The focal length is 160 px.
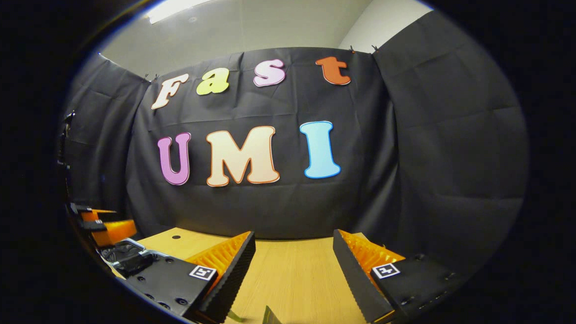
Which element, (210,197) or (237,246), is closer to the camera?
(237,246)

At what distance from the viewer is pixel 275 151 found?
74.7 centimetres

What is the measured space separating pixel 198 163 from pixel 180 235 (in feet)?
1.56

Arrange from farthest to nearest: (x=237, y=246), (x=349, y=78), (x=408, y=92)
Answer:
(x=349, y=78), (x=408, y=92), (x=237, y=246)

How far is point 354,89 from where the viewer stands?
78.4 centimetres

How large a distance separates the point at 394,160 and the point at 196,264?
962mm

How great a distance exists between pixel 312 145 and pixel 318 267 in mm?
603

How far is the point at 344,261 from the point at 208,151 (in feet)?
2.60

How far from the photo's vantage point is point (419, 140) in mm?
601

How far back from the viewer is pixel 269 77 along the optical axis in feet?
2.65

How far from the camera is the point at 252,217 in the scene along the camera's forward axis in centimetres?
71.1

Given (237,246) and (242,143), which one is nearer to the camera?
(237,246)

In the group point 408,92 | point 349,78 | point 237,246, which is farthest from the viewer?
point 349,78

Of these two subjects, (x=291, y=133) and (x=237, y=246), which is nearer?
(x=237, y=246)

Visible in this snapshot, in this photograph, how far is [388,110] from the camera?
30.69 inches

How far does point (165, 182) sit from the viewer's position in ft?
2.31

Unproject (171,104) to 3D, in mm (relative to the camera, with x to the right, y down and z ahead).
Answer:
(-780, -433, 768)

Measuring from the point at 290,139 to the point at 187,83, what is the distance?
2.832 ft

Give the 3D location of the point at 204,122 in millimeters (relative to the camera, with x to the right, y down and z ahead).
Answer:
(-459, -242, 750)

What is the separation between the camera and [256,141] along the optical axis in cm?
75.2

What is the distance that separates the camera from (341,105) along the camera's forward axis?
77.3 cm

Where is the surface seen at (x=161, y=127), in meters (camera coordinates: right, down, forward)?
(-0.807, -0.247, 0.739)

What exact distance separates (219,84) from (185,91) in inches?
10.15
